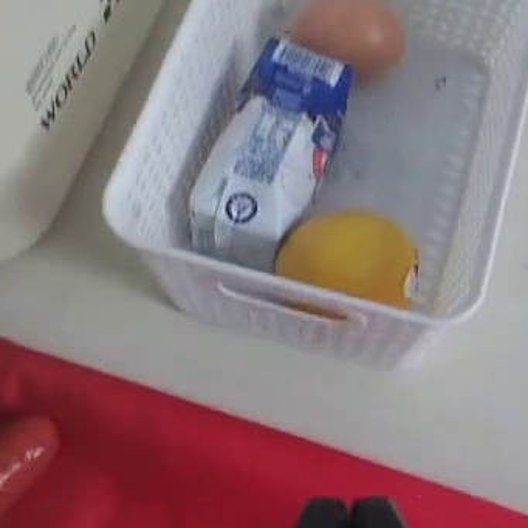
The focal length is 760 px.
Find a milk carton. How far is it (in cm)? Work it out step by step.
Pixel: (267, 147)
Edges: (222, 133), (321, 183)
Span in pixels = sqrt((321 - 222)^2 + (183 - 133)^2) = 111 px
Actual span ≈ 5.0 cm
Distance = focal length * actual span / span in pixels = 760 * 5.0 / 111 = 34.2 cm
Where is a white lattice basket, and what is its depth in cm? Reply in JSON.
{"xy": [318, 318], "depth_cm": 31.4}
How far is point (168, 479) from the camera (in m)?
0.33
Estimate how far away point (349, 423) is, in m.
0.35
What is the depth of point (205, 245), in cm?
35.3
